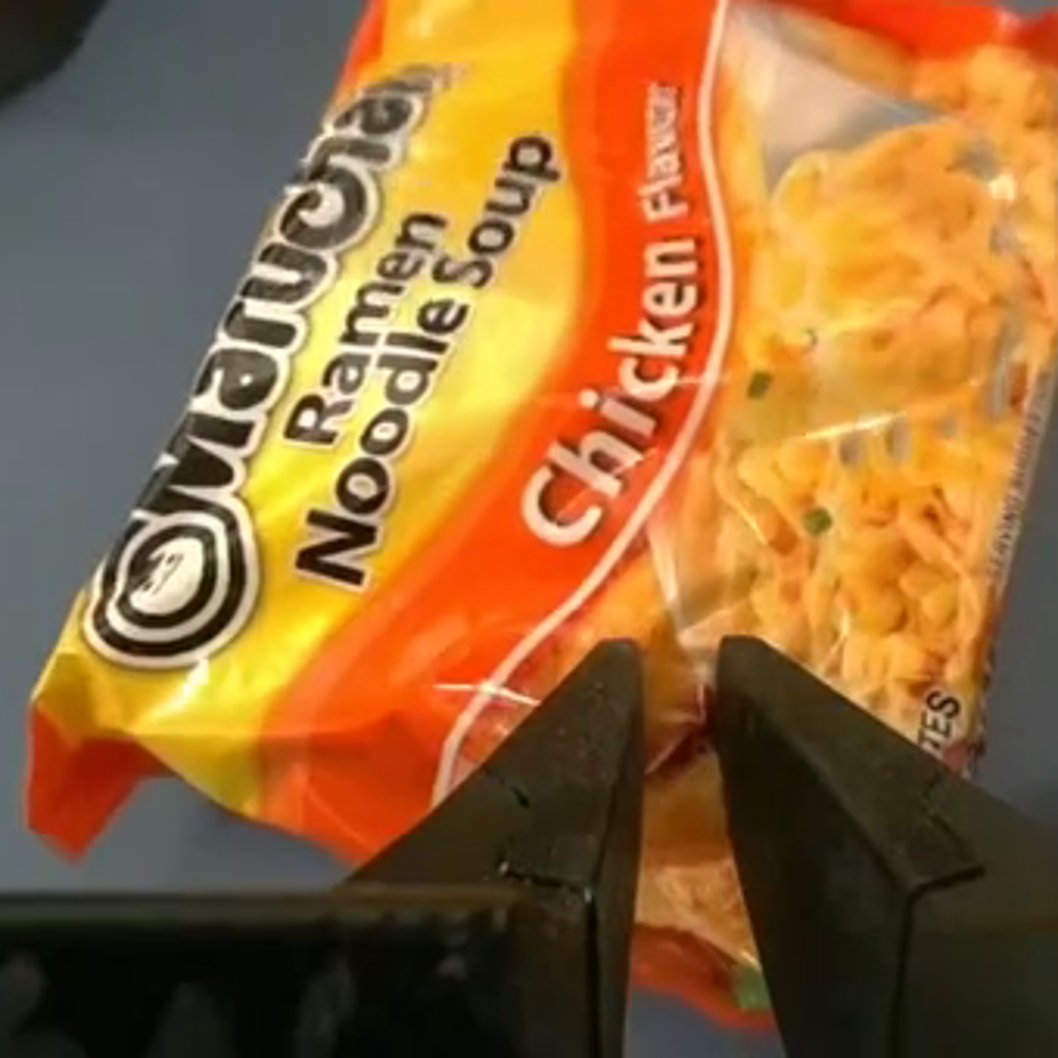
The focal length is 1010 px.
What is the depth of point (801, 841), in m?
0.077
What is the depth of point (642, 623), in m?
0.104
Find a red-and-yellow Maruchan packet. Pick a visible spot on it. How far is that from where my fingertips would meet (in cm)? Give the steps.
Where the fingertips would meet: pixel (684, 684), depth ~ 11.0 cm
Red-and-yellow Maruchan packet: pixel (627, 374), depth ~ 11.3 cm
Ahead = object depth - fingertip depth = 11.3 - 11.0 = 0.3 cm
Right of the fingertips ~ -0.6 cm
Down from the fingertips ~ -3.4 cm
Straight-line distance = sqrt(ahead**2 + right**2 + down**2) = sqrt(0.3**2 + (-0.6)**2 + (-3.4)**2) = 3.5 cm
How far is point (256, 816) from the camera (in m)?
0.110
